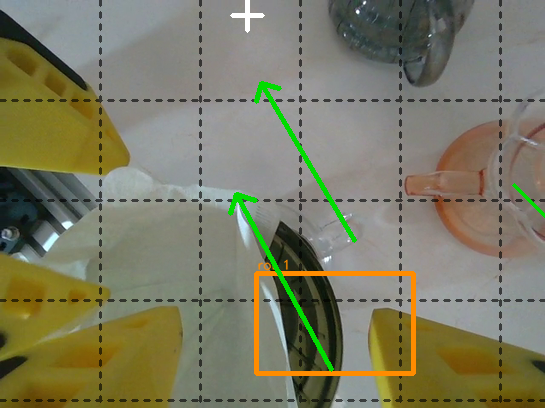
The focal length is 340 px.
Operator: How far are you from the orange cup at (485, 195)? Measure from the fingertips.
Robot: 171 millimeters
